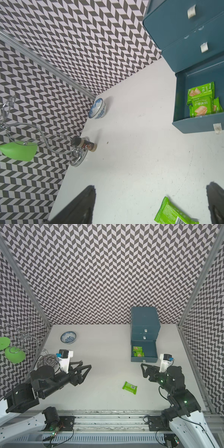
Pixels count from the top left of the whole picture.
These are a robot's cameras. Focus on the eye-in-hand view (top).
Query: Range to the packet at (173, 215)?
Result: 22.8 centimetres
Query: Tell me if the surface at (125, 22) is nearer to the camera than 36 centimetres.
Result: no
Query: What's the distance to the surface at (165, 150) from the camera position?
Result: 31.4 centimetres
Query: From this vantage point, how far off is the surface at (77, 113)?
Result: 91.9 centimetres
Query: ok so the surface at (83, 126) and the surface at (108, 149), which one is further away from the camera in this shot
Result: the surface at (83, 126)
Query: Estimate, in the real 3D scene, the distance from the packet at (173, 215) to the surface at (214, 93).
Result: 27.7 centimetres
Query: From the camera, how far is the surface at (161, 75)?
Result: 46.4 centimetres
Query: camera to the surface at (214, 93) distance pls
Result: 26.4 centimetres
